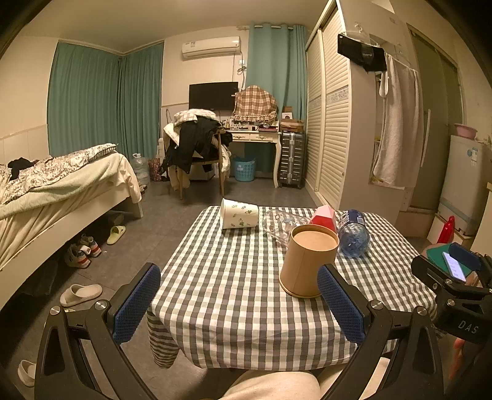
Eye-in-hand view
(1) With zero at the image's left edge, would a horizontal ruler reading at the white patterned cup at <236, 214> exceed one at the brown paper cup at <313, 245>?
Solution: no
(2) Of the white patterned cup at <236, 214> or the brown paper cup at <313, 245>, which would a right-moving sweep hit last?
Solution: the brown paper cup
